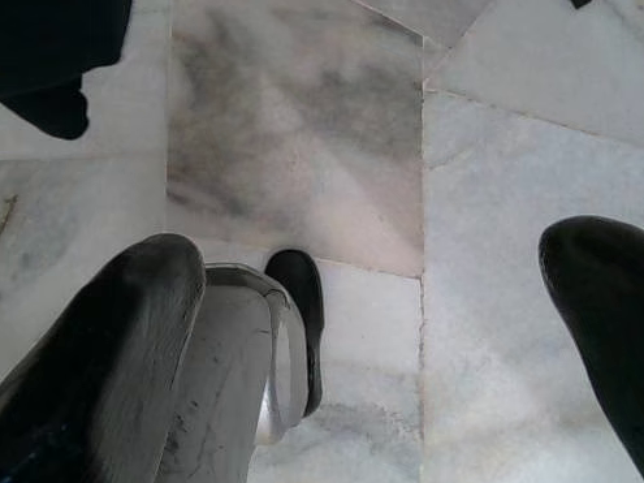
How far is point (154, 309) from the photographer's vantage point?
0.075 meters

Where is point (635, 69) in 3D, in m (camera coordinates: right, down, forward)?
(0.365, -0.201, 0.628)

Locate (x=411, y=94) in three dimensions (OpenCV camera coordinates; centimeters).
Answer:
(10.5, -17.3, 62.3)

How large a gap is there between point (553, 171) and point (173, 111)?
455 millimetres

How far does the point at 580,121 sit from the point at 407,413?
1.299 feet

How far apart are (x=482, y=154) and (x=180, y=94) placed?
0.367 meters

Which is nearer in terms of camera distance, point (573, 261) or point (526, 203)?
point (573, 261)

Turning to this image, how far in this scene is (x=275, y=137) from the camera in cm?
62.2

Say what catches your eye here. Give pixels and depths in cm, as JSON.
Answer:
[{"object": "marble floor", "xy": [302, 117], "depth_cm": 62.2}]

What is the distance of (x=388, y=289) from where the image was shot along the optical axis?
622mm

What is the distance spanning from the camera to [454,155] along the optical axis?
2.044ft

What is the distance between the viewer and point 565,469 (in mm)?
631

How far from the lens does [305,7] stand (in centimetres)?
62.2

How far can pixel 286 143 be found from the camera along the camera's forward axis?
2.041 ft

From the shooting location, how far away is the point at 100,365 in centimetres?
6.0

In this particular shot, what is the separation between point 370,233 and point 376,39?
23.1 centimetres

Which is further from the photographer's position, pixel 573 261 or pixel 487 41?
pixel 487 41
